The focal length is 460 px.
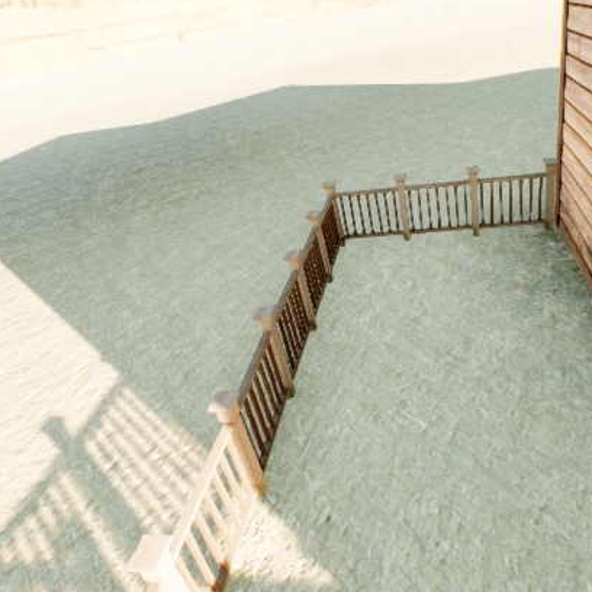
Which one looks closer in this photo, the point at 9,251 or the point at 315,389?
the point at 315,389

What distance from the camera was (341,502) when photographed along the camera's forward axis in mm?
3760

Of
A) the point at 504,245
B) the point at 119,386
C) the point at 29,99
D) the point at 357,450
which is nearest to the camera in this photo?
the point at 357,450

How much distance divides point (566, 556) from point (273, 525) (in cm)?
203

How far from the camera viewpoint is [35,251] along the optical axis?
31.8ft

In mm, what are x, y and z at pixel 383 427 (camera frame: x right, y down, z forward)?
(800, 1126, 4200)

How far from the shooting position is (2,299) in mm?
8186

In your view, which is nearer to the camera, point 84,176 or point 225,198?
point 225,198

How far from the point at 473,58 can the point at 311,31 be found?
4546cm

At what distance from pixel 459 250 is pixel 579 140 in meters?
2.09

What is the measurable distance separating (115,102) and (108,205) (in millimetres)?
20350

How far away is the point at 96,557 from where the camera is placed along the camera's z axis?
398 cm

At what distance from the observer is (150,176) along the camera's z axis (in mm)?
12640

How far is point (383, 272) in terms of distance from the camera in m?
6.22

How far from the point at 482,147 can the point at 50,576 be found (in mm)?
9453

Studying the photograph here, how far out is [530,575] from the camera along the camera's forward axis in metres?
3.01

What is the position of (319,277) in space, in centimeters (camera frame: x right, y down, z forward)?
(33, -26, 589)

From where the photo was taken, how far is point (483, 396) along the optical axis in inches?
164

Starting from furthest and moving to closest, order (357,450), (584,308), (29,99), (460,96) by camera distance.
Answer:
(29,99)
(460,96)
(584,308)
(357,450)

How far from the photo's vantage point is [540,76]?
1354 centimetres

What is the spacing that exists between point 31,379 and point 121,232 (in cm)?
411

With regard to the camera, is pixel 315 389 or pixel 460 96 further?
pixel 460 96

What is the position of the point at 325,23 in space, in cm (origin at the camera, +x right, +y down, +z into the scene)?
(461, -4188, 6644)
